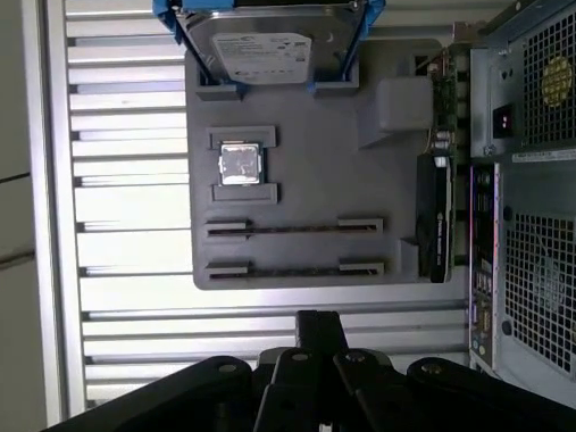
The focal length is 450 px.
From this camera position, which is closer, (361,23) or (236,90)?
(361,23)

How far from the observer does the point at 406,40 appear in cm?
37.1

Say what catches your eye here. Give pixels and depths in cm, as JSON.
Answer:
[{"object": "small square processor", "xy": [241, 166], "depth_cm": 36.3}, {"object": "ram", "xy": [359, 227], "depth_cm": 36.5}, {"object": "grey holder", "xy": [308, 180], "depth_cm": 37.5}]

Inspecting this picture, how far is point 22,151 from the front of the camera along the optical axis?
1.172 metres

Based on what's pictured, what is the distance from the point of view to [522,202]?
0.975 feet

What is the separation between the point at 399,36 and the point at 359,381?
1.113 feet

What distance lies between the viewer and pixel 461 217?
15.27 inches

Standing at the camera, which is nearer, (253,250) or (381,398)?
(381,398)

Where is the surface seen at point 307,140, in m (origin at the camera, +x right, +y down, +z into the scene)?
(0.016, -0.063, 0.373)

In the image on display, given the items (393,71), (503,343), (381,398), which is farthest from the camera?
(393,71)

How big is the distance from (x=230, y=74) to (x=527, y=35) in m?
0.212

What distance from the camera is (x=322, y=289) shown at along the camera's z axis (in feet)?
1.277

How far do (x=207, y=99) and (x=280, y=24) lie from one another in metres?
0.137

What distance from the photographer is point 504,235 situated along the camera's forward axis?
1.053 feet

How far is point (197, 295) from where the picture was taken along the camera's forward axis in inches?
15.35

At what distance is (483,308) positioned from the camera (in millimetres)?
356

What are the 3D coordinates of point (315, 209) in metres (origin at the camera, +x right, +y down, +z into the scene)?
(0.023, -0.005, 0.377)

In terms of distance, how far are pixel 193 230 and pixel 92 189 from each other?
9.5 cm
